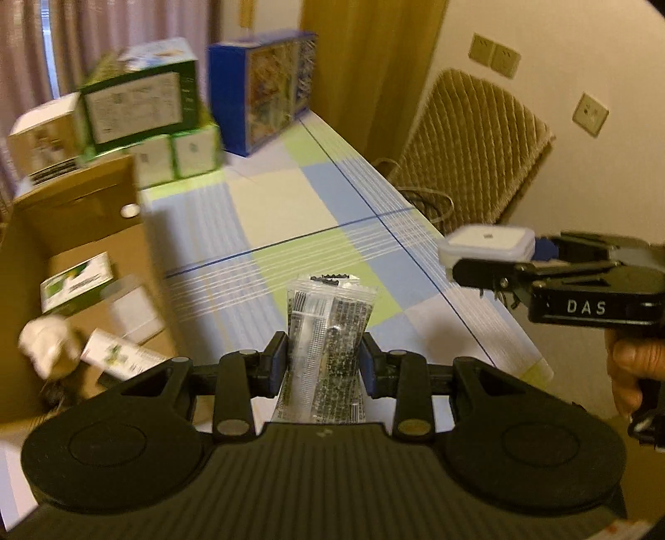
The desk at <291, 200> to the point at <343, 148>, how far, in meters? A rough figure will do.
0.23 meters.
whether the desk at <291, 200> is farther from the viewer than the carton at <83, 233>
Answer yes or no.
Yes.
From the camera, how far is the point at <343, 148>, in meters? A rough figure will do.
0.67 meters.
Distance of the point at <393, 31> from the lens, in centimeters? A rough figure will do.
72 centimeters.
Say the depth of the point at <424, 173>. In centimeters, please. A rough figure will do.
99 centimeters.
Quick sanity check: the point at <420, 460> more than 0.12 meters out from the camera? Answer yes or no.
No.
